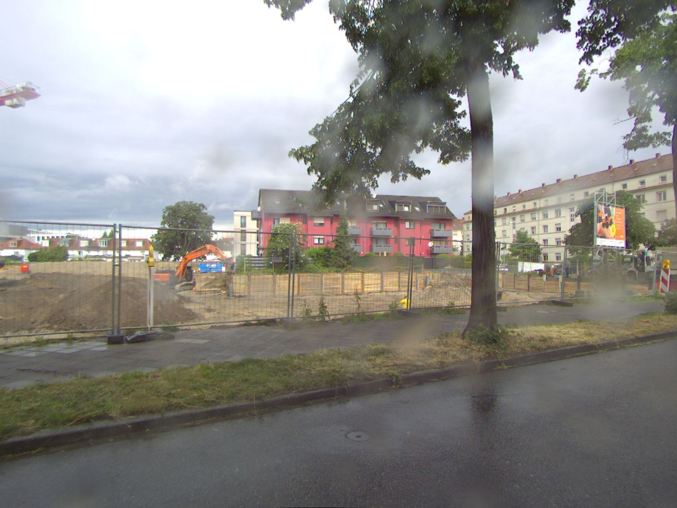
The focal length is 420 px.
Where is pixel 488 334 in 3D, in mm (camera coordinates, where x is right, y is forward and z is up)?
(2556, 7211, -1319)

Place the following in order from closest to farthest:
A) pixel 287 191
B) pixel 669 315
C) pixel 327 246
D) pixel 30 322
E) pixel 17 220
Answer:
pixel 17 220, pixel 669 315, pixel 30 322, pixel 327 246, pixel 287 191

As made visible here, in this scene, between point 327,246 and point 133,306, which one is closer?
point 133,306

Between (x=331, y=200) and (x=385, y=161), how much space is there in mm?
1517

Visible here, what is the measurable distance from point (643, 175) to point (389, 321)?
81.5m

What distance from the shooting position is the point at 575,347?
7.90m

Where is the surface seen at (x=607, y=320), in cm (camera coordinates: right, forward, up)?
(642, 1020, -153)

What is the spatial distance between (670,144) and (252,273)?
1491 inches

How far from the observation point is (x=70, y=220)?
267 inches

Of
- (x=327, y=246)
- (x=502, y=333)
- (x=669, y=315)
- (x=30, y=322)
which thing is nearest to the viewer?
(x=502, y=333)

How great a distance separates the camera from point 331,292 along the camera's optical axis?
47.8 m

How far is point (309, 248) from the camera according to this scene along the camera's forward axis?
2204 inches

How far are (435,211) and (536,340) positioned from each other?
68801 millimetres

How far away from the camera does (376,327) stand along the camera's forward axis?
8.67 metres

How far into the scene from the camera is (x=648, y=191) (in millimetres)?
71034

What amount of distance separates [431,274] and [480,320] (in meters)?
53.7

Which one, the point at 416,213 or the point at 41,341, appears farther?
the point at 416,213

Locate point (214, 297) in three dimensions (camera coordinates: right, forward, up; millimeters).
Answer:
(-11948, 39530, -4015)

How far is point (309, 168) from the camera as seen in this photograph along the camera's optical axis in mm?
8177

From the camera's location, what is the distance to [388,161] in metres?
7.71

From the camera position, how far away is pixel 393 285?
55.4m

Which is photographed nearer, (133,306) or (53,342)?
(53,342)

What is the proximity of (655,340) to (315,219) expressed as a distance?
2340 inches
